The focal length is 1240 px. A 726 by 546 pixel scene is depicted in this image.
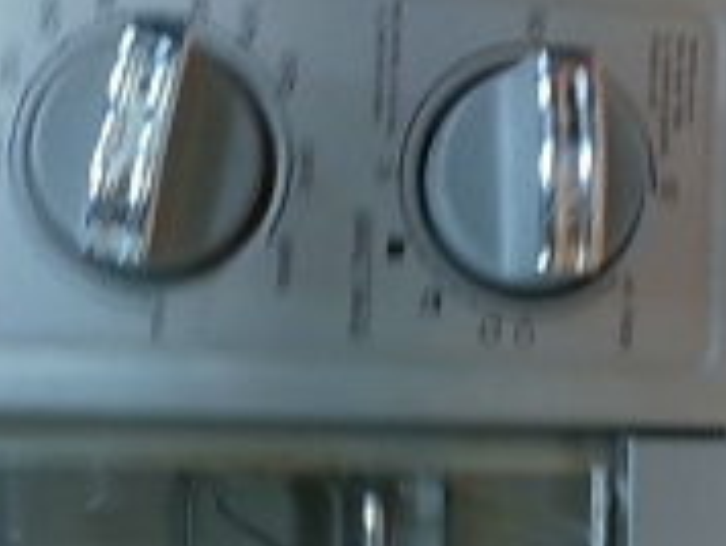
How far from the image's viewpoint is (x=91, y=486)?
0.201 m

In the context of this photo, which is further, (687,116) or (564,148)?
(687,116)

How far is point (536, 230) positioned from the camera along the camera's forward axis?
19.0cm

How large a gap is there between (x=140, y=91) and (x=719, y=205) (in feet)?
0.325

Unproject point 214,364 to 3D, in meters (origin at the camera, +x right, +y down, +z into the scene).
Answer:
(-0.024, 0.015, 0.196)

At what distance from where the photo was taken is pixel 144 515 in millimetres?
203

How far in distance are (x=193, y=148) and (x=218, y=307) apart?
1.00 inches

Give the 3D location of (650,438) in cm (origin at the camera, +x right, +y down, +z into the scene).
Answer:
(4.9, 2.8, 21.0)

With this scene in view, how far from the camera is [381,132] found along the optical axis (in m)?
0.202

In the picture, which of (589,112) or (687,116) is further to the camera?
(687,116)

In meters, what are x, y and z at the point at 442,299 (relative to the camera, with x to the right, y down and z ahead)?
(0.013, 0.004, 0.202)

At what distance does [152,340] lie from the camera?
0.195 metres

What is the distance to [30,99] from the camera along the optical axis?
0.195 m

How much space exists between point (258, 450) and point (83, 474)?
0.028 meters

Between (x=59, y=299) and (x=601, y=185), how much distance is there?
8.5 cm

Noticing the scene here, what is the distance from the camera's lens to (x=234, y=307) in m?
0.197

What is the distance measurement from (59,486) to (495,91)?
9.5 centimetres

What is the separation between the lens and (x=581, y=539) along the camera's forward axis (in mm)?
211

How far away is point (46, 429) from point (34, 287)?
0.075 feet

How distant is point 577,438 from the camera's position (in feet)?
0.687
